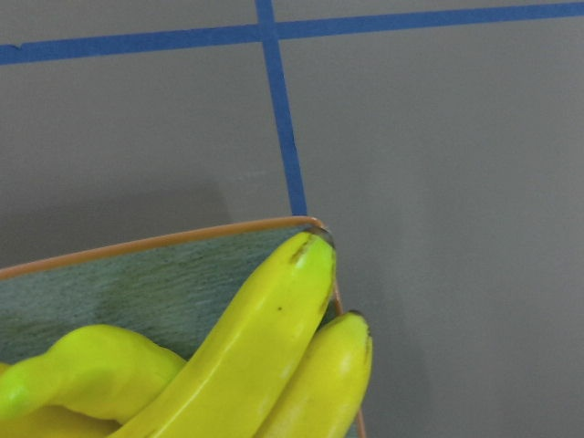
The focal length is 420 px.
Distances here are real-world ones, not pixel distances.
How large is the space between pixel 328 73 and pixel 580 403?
32.8cm

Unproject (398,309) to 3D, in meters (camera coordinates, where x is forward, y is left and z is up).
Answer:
(0.288, -0.072, -0.061)

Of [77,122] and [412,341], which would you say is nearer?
[77,122]

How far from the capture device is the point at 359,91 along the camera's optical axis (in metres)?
0.272

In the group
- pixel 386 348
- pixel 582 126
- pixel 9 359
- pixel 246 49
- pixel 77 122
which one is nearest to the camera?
pixel 9 359

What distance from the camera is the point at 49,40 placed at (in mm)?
223

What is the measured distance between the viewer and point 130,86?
0.235 meters

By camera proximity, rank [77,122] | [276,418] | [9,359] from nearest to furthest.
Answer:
[276,418], [9,359], [77,122]

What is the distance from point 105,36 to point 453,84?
22.1 centimetres

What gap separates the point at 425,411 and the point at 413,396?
1.5 centimetres

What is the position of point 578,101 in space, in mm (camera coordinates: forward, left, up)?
(322, -218, 91)

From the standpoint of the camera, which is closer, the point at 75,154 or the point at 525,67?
the point at 75,154

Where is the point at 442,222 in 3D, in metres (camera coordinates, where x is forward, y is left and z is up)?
(0.294, -0.104, -0.001)

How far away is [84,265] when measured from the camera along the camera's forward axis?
0.594ft

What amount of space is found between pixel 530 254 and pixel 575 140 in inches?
3.72

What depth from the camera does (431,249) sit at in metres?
0.293

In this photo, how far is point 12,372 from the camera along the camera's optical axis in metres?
0.141

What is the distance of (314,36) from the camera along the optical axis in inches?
10.33

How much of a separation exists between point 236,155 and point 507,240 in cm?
20.7

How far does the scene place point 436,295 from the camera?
11.66 inches

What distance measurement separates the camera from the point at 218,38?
24.7cm

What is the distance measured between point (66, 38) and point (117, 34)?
1.03 inches

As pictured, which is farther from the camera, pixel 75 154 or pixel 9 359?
pixel 75 154
